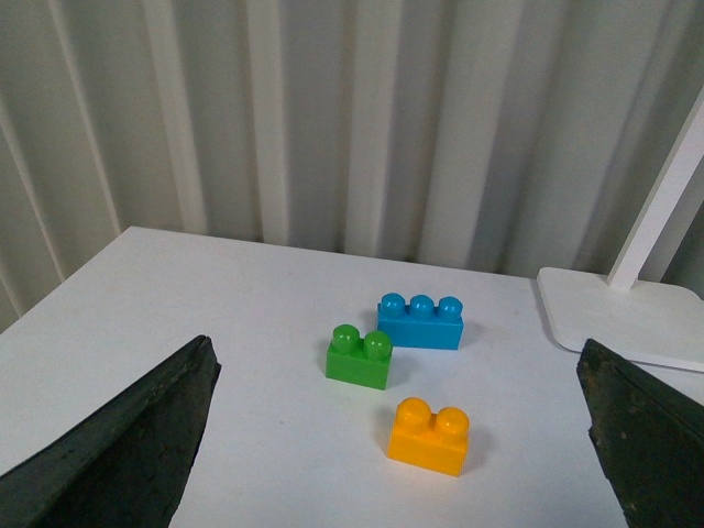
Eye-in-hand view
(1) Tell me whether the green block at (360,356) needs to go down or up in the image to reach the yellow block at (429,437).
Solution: Down
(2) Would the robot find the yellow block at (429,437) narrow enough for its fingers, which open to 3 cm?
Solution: Nope
